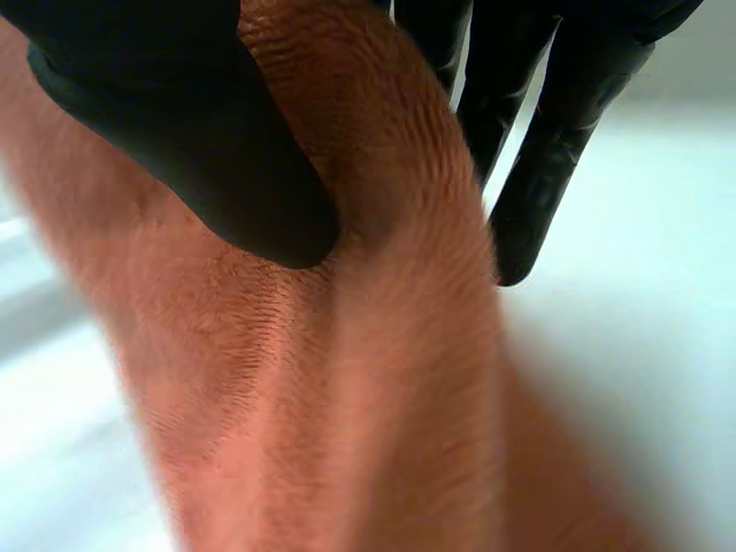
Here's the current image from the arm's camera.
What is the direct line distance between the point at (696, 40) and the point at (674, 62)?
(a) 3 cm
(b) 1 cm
a
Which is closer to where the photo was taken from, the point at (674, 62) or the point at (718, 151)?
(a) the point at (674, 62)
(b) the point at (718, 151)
b
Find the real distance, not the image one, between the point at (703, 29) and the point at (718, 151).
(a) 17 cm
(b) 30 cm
a
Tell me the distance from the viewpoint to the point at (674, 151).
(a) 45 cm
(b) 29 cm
a
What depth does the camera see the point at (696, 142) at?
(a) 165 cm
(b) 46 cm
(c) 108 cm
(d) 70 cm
b
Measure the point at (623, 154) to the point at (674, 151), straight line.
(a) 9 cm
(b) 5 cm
b
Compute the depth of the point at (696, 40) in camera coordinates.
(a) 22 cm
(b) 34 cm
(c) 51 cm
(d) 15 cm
c
